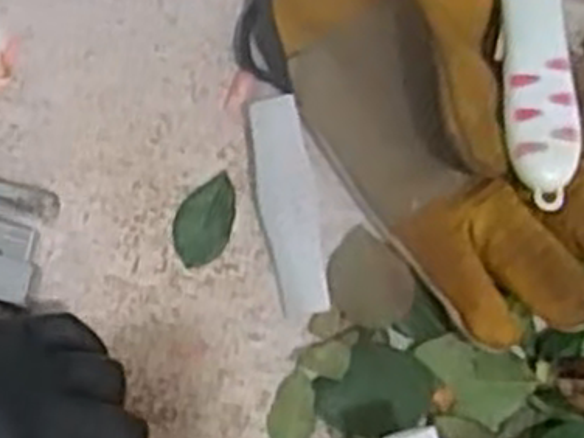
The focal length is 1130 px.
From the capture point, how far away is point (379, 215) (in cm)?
48.0

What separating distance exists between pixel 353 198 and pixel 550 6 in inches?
4.18

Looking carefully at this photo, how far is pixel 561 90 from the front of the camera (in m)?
0.456

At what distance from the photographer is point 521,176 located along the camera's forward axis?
45.5 centimetres

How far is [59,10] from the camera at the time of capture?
486 millimetres

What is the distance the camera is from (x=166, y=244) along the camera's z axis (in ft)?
1.551

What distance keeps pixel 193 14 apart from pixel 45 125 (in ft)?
0.267

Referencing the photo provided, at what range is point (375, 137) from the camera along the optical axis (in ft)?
1.578

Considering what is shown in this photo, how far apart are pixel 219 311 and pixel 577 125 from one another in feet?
0.513

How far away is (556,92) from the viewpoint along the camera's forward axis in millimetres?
456

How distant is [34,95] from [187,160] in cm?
7.1

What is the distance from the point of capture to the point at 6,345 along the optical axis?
1.312ft

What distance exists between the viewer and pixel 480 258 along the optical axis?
1.535 feet

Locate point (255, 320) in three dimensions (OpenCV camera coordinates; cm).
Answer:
(-1.5, 4.2, 47.2)

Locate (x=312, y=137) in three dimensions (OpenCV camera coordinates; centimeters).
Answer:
(0.8, -3.4, 47.8)

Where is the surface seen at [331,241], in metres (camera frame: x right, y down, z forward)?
(0.016, 0.010, 0.485)

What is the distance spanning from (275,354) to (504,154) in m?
0.120

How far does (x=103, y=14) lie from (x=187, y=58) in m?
0.041
